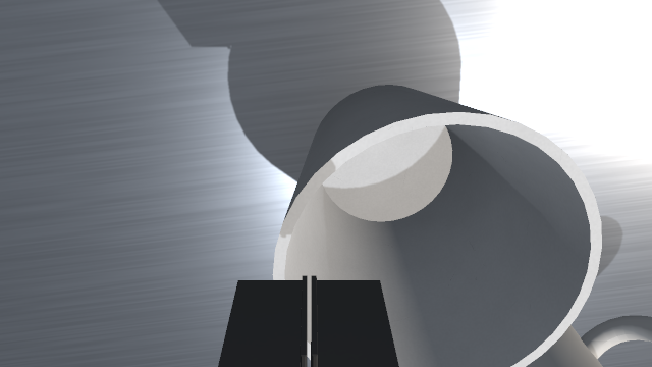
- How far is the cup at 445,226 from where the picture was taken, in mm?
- 209 millimetres.
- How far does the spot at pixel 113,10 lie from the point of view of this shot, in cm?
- 19 centimetres.
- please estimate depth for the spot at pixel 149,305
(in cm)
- 24 centimetres.
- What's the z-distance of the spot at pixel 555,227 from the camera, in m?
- 0.15 metres.
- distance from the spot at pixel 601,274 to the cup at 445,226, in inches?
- 4 inches.
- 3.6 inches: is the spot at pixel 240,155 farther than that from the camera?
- Yes.
